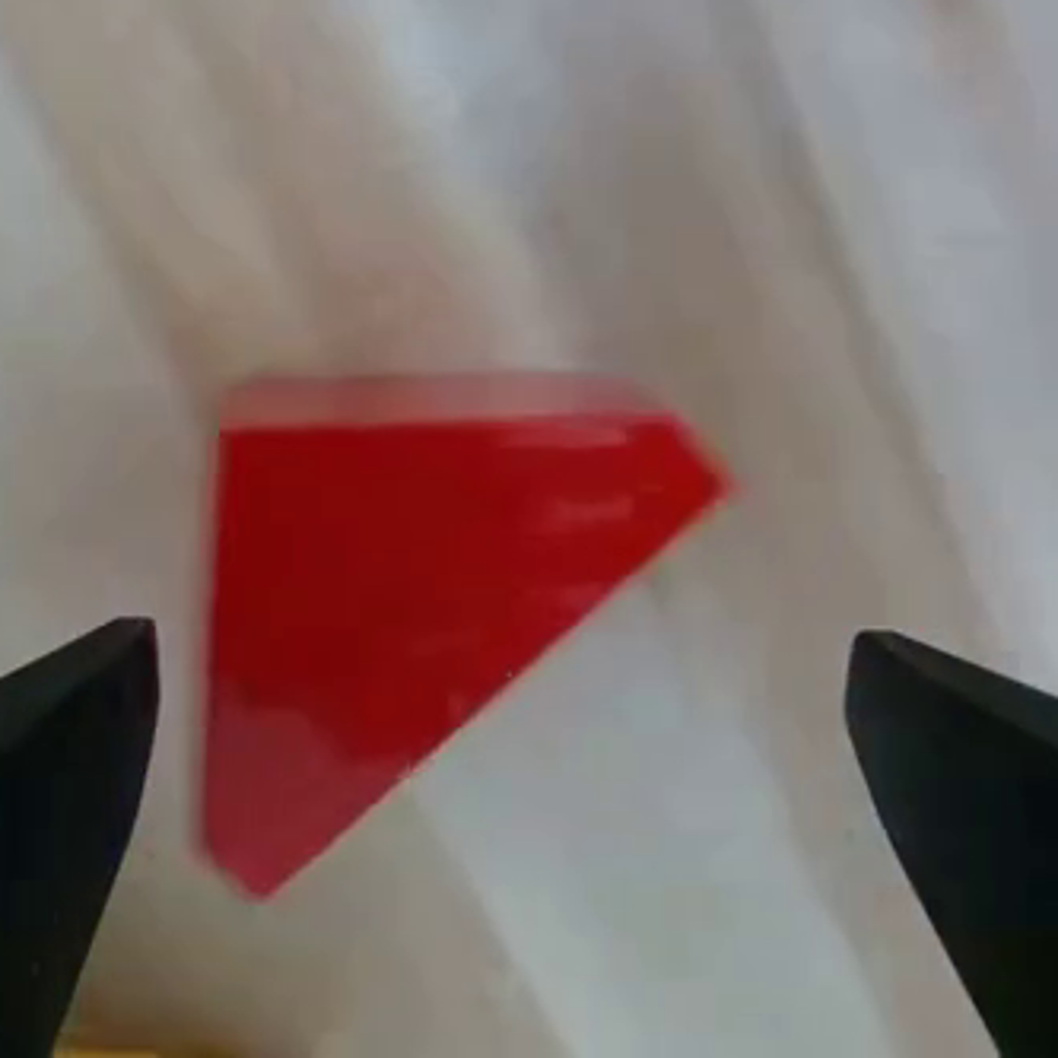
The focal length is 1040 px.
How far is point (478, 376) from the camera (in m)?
0.126
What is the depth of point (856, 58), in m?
0.121
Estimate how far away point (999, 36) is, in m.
0.122
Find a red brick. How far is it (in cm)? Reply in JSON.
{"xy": [411, 595], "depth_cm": 10.4}
